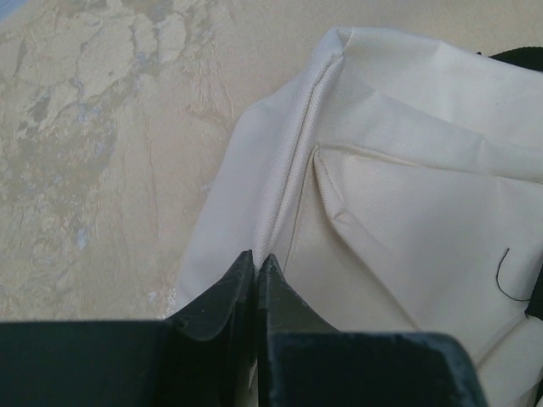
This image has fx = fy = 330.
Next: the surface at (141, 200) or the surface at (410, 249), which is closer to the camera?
the surface at (410, 249)

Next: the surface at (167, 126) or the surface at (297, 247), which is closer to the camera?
the surface at (297, 247)

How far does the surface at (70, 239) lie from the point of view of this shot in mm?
approx. 245 millimeters

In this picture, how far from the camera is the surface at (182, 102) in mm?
approx. 256 millimeters

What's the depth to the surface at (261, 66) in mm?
approx. 255 millimeters

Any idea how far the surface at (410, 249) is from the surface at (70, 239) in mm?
approx. 238 millimeters

